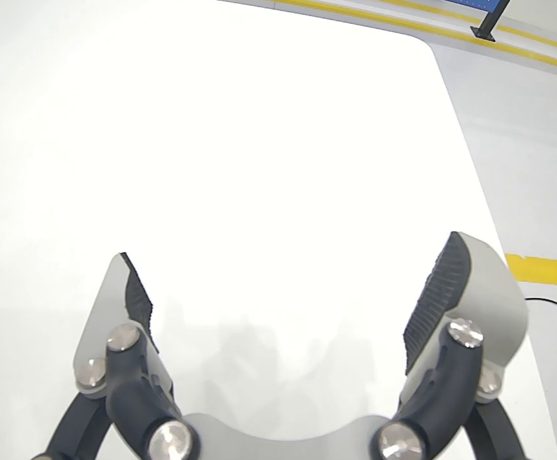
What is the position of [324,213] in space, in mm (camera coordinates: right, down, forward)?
(33, -10, 233)

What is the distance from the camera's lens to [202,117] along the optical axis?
0.28m

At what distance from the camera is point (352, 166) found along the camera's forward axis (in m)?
0.26

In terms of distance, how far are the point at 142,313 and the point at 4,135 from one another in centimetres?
25.0

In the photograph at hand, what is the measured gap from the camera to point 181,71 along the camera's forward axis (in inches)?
12.31

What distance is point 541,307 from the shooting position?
100.8cm

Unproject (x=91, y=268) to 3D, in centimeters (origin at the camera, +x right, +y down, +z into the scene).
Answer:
(-11.4, 2.4, 19.8)

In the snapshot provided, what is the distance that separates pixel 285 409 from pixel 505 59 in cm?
246.7

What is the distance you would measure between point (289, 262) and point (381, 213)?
0.274 ft

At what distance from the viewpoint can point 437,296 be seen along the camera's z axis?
88mm

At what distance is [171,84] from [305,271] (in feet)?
0.74

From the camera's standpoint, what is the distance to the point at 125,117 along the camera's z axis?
271mm

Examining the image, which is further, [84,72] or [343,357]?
[84,72]

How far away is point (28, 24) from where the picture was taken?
33.6 cm

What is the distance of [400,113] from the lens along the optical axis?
0.31 meters

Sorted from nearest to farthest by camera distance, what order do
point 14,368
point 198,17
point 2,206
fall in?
point 14,368 → point 2,206 → point 198,17

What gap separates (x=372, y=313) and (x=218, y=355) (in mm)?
93

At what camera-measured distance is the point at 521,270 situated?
1077 mm

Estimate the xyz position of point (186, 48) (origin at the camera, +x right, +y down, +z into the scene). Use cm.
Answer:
(-10.1, -19.3, 33.5)

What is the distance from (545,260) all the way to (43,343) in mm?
1447

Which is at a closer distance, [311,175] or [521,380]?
[521,380]

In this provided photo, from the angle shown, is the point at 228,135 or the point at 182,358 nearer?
the point at 182,358

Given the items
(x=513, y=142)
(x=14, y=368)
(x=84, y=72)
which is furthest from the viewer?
(x=513, y=142)
